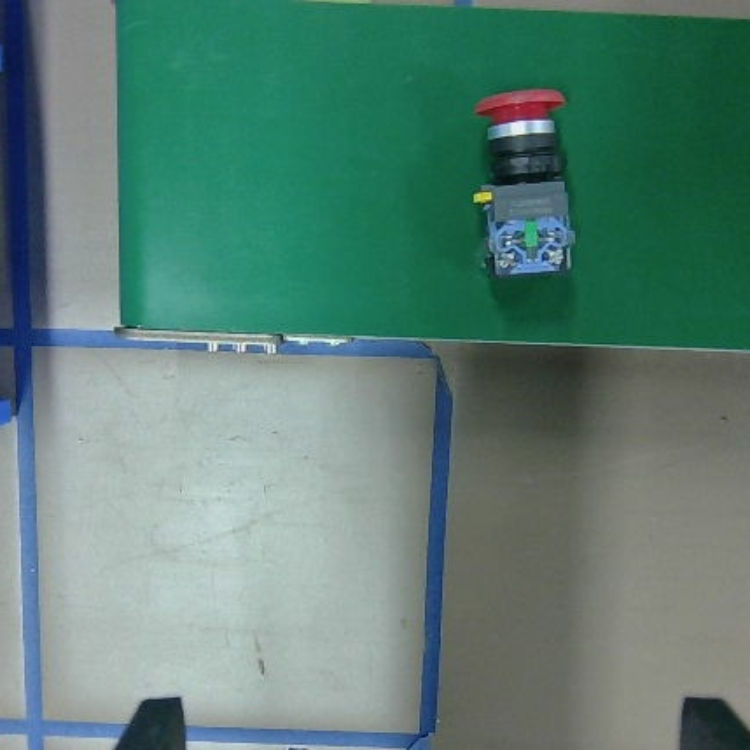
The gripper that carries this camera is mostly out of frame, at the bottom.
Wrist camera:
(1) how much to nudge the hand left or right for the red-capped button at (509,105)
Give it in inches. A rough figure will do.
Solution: Around 2in right.
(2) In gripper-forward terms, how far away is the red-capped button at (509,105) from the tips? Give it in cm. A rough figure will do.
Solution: About 22cm along the axis.
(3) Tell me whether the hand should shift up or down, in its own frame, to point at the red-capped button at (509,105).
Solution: It's up.
